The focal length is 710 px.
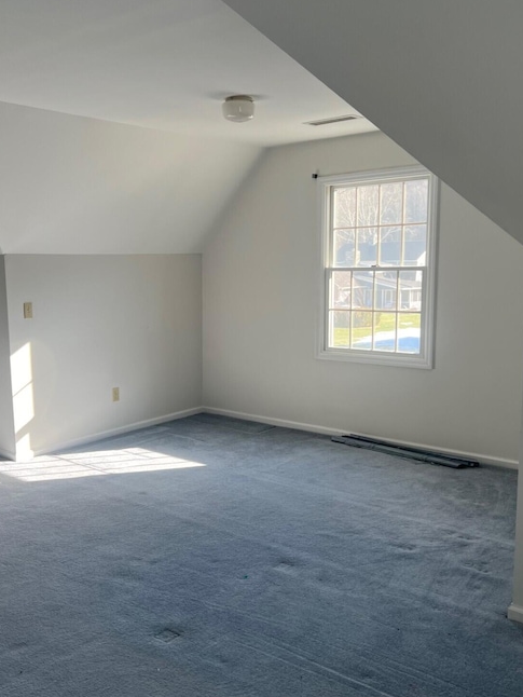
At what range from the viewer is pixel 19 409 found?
201 inches

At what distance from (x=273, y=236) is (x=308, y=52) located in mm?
3668

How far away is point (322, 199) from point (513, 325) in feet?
5.82

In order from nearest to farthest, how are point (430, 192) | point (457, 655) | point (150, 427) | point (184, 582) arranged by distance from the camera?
point (457, 655) → point (184, 582) → point (430, 192) → point (150, 427)

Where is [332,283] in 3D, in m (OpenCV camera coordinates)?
(0.57, -0.52, 5.72)

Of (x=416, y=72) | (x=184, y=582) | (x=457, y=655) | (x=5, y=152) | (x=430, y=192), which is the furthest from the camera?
(x=430, y=192)

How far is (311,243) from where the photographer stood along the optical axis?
5.76 m

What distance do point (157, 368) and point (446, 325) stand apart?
8.25 feet

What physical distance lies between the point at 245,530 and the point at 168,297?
9.52ft

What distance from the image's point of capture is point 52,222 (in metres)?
4.98

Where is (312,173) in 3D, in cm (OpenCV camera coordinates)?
(40, -138, 567)

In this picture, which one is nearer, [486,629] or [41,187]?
[486,629]

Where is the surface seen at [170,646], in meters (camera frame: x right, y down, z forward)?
(-0.35, 1.15, 2.69)

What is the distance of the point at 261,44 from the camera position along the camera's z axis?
10.1 feet

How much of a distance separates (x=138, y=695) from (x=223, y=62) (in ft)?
8.88

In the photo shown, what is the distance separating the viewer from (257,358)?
6244 mm

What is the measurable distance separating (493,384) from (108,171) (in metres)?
3.04

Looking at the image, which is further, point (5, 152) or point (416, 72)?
point (5, 152)

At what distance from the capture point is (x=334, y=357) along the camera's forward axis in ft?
18.8

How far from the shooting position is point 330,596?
309 centimetres

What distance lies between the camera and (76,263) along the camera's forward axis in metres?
5.43

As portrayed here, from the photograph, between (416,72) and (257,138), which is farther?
(257,138)

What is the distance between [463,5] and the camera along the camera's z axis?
6.22 ft
